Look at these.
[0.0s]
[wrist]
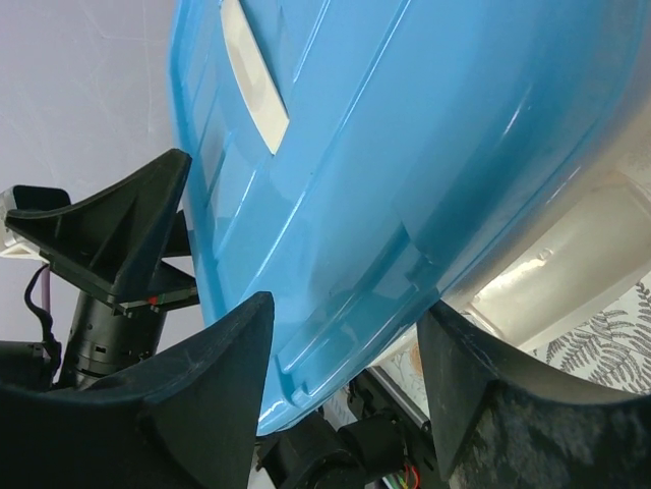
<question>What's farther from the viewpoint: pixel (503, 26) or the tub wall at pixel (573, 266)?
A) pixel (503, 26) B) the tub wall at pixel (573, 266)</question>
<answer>B</answer>
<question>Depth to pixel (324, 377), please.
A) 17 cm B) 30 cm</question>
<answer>A</answer>
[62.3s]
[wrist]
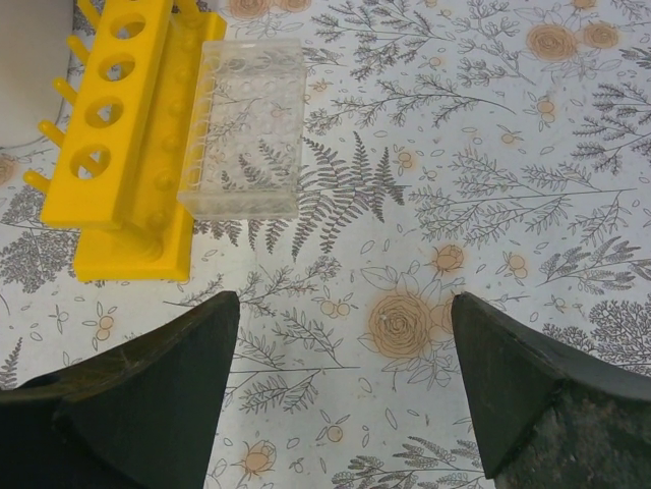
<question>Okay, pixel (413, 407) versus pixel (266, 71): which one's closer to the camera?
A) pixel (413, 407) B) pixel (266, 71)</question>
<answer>A</answer>
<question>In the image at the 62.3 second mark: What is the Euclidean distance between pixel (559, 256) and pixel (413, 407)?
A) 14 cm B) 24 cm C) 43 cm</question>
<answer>A</answer>
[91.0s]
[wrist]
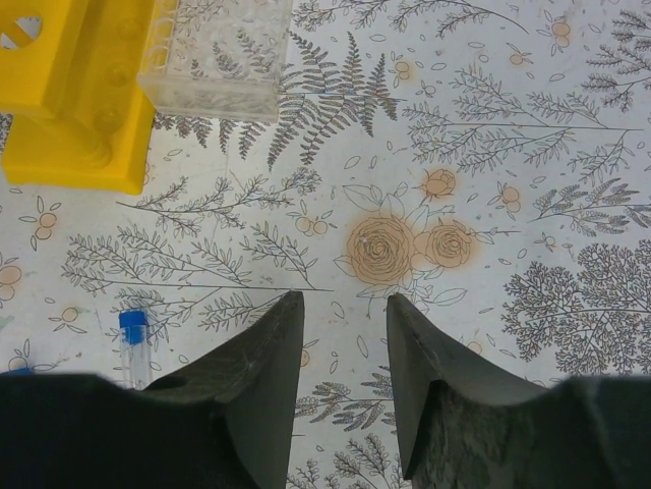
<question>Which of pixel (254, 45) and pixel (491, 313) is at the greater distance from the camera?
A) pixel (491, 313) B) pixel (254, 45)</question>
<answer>B</answer>
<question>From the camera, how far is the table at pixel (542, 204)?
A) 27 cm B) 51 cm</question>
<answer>A</answer>
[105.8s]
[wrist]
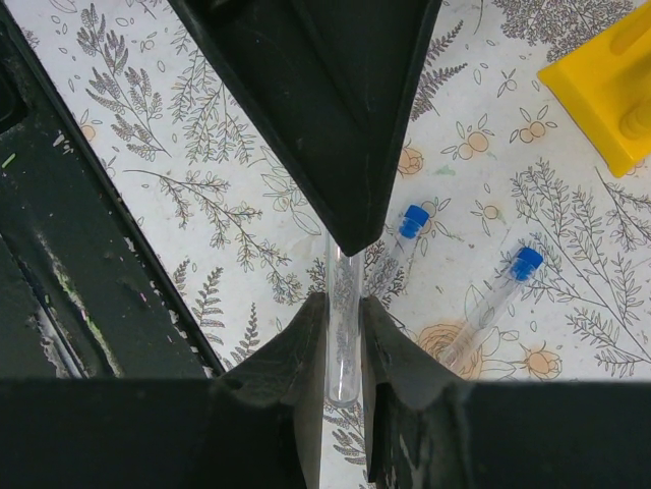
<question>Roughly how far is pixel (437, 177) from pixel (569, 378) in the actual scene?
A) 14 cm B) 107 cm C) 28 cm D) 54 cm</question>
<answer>A</answer>
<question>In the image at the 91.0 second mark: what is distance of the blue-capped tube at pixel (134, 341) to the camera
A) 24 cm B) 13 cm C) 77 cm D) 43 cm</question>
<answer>A</answer>
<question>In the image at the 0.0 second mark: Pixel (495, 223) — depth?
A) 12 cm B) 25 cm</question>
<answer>A</answer>
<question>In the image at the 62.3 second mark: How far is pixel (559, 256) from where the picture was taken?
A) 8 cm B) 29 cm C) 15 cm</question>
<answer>B</answer>
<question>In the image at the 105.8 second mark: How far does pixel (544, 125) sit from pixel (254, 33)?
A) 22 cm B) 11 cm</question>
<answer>A</answer>
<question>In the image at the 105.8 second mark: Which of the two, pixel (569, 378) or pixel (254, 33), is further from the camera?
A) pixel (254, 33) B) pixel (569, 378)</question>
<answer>B</answer>
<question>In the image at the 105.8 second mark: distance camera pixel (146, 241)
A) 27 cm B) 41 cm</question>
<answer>A</answer>
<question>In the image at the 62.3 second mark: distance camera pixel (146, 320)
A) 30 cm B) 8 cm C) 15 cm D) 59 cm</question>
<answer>A</answer>
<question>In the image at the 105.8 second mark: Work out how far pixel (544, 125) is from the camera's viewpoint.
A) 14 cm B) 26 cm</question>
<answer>B</answer>
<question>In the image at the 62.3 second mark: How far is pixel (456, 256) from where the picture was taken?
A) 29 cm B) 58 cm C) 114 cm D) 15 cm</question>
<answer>A</answer>
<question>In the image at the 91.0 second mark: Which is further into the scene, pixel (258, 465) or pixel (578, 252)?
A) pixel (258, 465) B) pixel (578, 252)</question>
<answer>B</answer>
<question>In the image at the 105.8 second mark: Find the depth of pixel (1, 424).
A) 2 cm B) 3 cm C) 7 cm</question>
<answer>B</answer>
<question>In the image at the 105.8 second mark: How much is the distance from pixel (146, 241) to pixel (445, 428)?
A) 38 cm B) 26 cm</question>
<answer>B</answer>
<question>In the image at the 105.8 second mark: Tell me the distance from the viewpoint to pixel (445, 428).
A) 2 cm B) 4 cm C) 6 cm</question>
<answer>B</answer>
